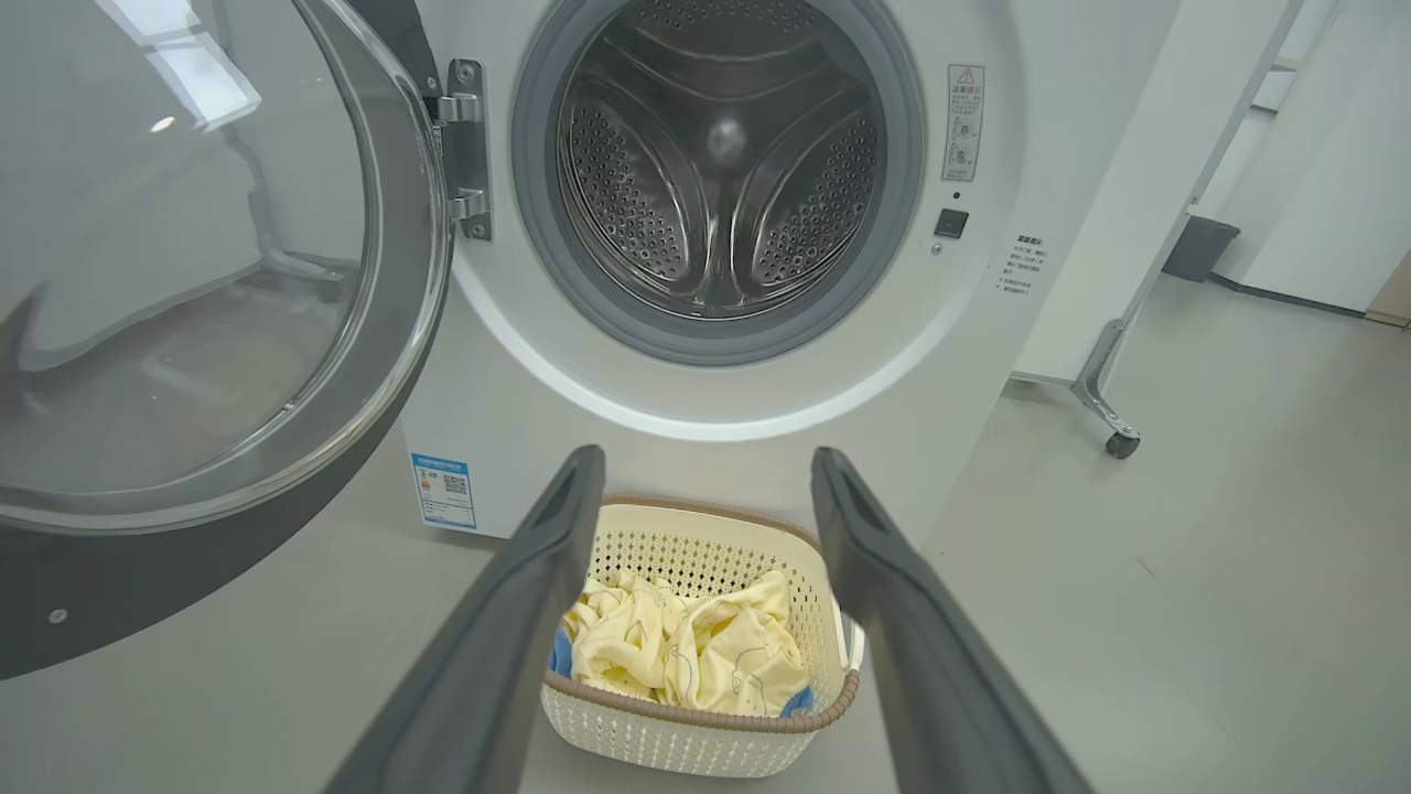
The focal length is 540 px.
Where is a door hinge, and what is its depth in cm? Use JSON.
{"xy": [458, 108], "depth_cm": 40.8}
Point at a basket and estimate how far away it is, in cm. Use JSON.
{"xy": [708, 547], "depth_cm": 61.2}
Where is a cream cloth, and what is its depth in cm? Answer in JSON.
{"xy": [668, 648], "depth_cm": 53.1}
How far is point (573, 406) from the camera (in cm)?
54.8
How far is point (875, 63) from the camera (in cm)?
38.7
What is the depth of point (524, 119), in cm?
42.9
